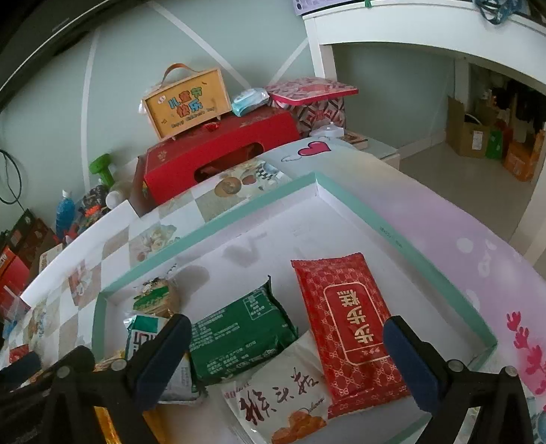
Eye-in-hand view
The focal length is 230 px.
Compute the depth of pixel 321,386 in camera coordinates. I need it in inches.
The estimated depth of pixel 321,386 from the camera is 4.0 in.

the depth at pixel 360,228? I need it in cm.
Relative to the camera, pixel 360,228 sits at a depth of 19.8 cm.

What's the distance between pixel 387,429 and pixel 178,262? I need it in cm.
Pixel 387,429 and pixel 178,262 are 23.6 cm apart.

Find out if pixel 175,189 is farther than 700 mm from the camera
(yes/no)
no

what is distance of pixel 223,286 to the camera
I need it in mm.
Along the camera's viewing axis, pixel 223,286 is 199 mm out.

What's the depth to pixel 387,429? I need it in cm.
The estimated depth of pixel 387,429 from the camera is 8.1 cm.

